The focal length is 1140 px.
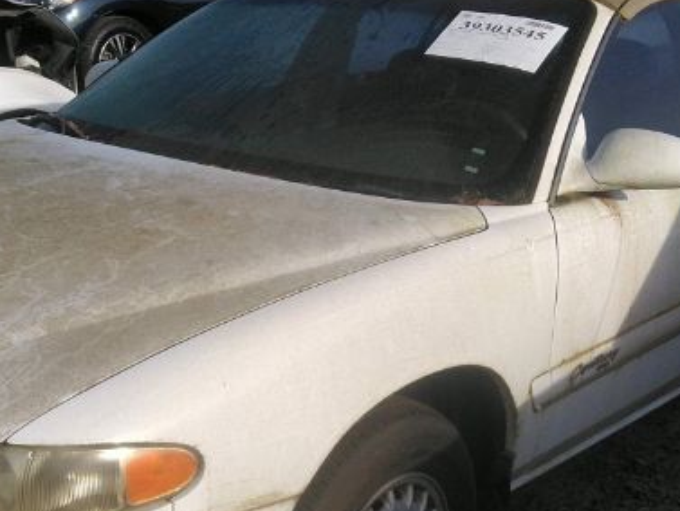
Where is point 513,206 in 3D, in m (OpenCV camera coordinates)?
(0.39, -0.11, 2.64)

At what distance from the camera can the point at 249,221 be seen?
244cm

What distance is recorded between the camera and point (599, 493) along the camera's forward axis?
11.7ft

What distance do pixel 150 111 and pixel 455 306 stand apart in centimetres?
123

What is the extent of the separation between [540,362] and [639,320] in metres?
0.51

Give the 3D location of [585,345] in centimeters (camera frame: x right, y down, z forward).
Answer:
(60, 22, 284)

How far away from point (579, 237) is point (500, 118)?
35cm

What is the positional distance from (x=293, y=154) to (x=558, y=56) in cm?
70

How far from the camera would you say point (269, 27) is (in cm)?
337

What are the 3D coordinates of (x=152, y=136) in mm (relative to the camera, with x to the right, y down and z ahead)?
(-503, -317, 3044)

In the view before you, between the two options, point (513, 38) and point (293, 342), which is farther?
point (513, 38)

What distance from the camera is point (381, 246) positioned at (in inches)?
93.6

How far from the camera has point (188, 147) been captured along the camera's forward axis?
2953mm

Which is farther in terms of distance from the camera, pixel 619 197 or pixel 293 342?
pixel 619 197

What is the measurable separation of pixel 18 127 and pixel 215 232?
113 cm

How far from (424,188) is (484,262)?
1.01 feet

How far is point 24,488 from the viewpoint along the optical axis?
176cm

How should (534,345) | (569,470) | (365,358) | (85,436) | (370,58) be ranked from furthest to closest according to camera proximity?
(569,470) → (370,58) → (534,345) → (365,358) → (85,436)

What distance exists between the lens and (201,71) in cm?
329

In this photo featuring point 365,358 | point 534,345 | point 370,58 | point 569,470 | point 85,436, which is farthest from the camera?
point 569,470

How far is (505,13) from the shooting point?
3063 millimetres

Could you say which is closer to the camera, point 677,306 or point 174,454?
point 174,454

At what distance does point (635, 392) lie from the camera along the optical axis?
3191 millimetres
